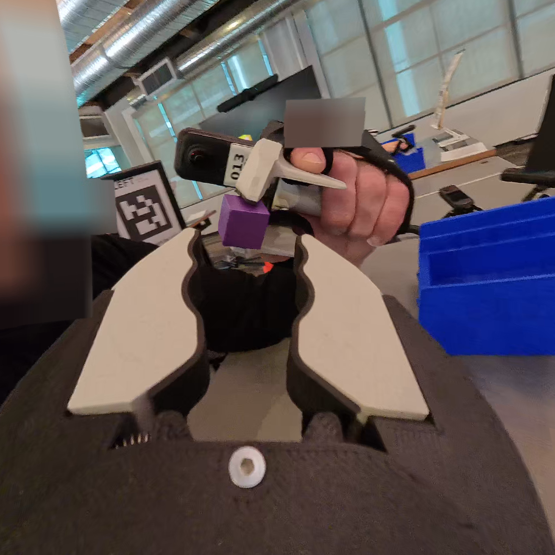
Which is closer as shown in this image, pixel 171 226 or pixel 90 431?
pixel 90 431

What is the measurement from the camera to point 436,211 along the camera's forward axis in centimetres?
114.8

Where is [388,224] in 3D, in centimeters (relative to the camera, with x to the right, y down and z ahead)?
(7.9, -4.0, 22.7)

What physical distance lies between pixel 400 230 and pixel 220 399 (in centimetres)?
35.2

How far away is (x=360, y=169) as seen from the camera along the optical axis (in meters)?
0.223

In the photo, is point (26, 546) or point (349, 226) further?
point (349, 226)

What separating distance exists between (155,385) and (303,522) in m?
0.037

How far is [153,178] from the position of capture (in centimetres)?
91.9

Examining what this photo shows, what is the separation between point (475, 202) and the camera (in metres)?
1.139

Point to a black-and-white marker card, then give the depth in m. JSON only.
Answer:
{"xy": [145, 209], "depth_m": 0.912}

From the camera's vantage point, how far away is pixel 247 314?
1.684ft

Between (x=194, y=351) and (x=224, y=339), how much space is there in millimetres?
460

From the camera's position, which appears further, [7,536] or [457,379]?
[457,379]

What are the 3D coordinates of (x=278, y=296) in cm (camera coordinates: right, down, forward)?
(-0.1, 2.8, 50.4)

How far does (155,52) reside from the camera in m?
4.238

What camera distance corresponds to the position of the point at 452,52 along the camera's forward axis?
13.294 ft

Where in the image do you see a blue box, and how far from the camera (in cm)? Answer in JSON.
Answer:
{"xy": [512, 283], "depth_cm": 32.0}

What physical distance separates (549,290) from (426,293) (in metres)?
0.099

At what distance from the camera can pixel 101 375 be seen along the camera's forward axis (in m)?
0.067
